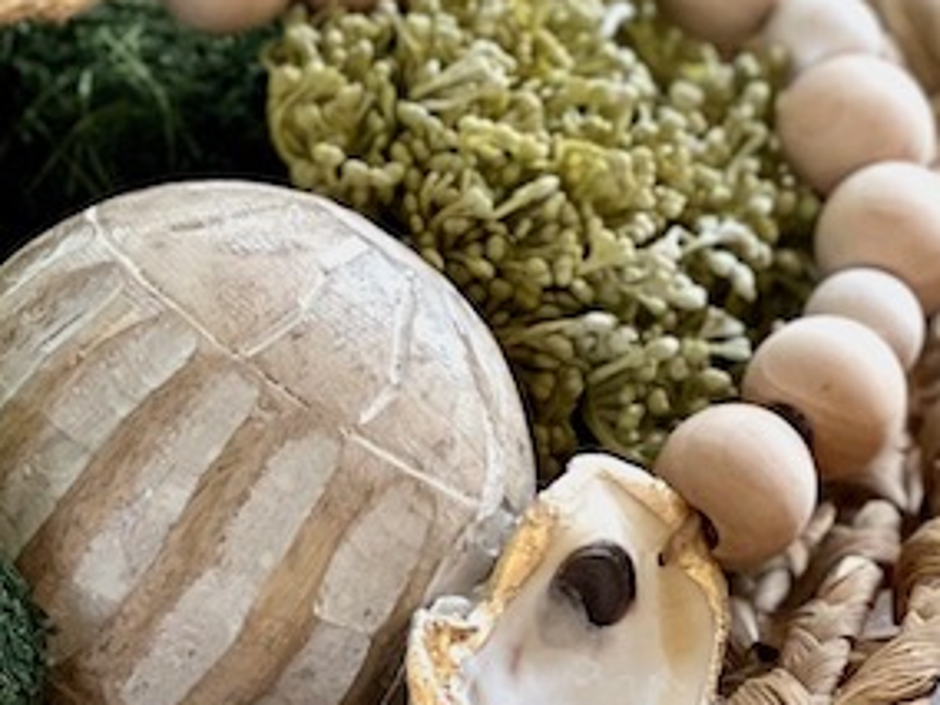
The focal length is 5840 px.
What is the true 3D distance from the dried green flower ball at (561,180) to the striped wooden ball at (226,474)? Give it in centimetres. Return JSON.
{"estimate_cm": 8.7}
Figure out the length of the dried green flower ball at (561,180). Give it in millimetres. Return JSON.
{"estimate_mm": 83}
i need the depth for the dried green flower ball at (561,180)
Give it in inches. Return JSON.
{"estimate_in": 34.6}
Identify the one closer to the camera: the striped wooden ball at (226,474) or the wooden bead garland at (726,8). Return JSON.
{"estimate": "striped wooden ball"}
